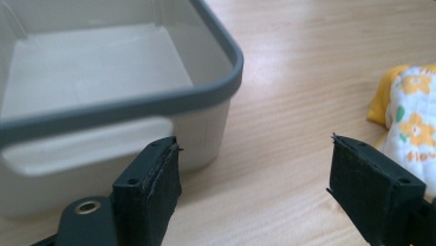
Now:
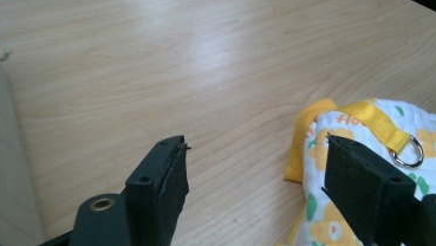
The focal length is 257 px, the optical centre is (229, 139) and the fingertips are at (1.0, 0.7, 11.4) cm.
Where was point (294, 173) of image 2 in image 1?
[376, 115]
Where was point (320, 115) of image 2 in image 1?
[404, 69]
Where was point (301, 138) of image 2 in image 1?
[386, 87]
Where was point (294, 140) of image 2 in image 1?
[379, 91]
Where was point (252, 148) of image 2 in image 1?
[338, 100]
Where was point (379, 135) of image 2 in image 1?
out of view
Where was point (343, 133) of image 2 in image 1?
[423, 77]
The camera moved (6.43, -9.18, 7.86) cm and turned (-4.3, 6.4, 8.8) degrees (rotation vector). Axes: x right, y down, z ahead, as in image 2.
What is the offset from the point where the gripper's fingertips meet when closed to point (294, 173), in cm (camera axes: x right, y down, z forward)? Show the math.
In image 1: (376, 115)
Lens distortion: small
Corrected for the turn = (376, 115) rotated by (4.3, -6.4, -8.8) degrees = (335, 78)
Disparity in y = 78 - 173 = -95 px
Pixels from centre = 78 - 139 = -61 px
Depth = (focal length · move down - pixels from centre · move ahead) / disparity = (257 · (-9.18) - (-61) · 7.86) / (-95) = (-2359.26 - (-479.46)) / (-95) = -1879.8 / (-95) = 19.8 cm
Right of the camera = (x - centre x) · depth / focal length = (294 - 229) · 19.8 / 257 = 5.0 cm
Down from the camera = (y - centre y) · depth / focal length = (173 - 139) · 19.8 / 257 = 2.6 cm
Offset = (right, down, depth) - fingertips = (5.0, 2.6, 19.8) - (1.0, 0.7, 11.4) = (4.0, 1.9, 8.4) cm
Between the fingers? no
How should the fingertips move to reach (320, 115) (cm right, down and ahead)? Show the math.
In image 1: (404, 69)
Lens distortion: small
Corrected for the turn = (404, 69) rotated by (4.3, -6.4, -8.8) degrees = (355, 30)
Disparity in y = 30 - 115 = -85 px
Pixels from centre = 30 - 139 = -109 px
Depth = (focal length · move down - pixels from centre · move ahead) / disparity = (257 · (-9.18) - (-109) · 7.86) / (-85) = (-2359.26 - (-856.74)) / (-85) = -1502.52 / (-85) = 17.7 cm
Right of the camera = (x - centre x) · depth / focal length = (320 - 229) · 17.7 / 257 = 6.3 cm
Down from the camera = (y - centre y) · depth / focal length = (115 - 139) · 17.7 / 257 = -1.7 cm
Offset = (right, down, depth) - fingertips = (6.3, -1.7, 17.7) - (1.0, 0.7, 11.4) = (5.3, -2.4, 6.3) cm
Between the fingers? no
